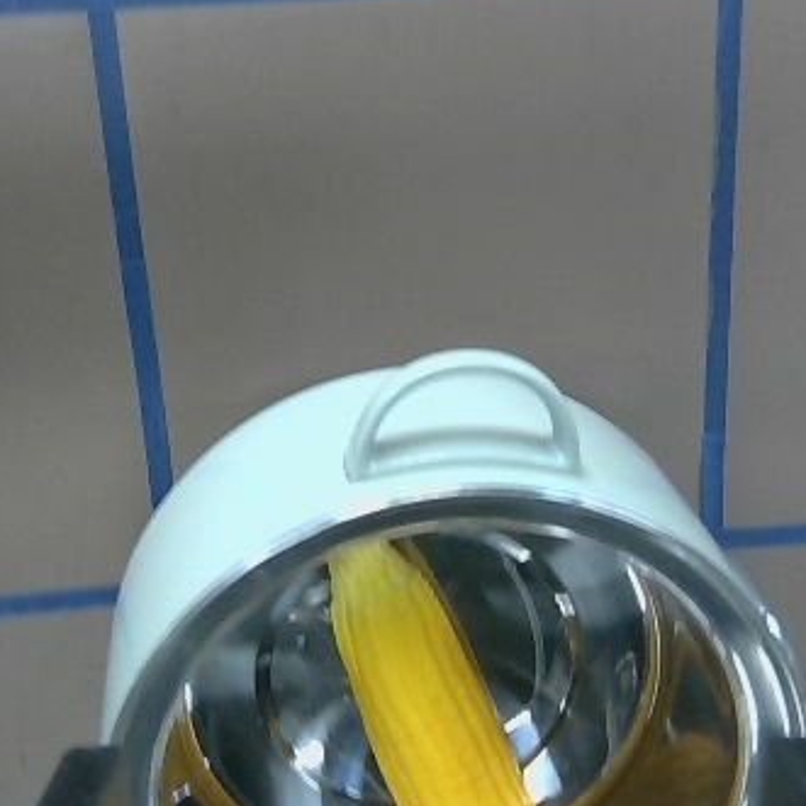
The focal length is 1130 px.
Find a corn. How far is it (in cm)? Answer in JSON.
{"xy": [429, 719], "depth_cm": 41.2}
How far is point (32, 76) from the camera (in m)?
0.417
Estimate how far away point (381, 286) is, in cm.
45.2
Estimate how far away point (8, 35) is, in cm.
41.2
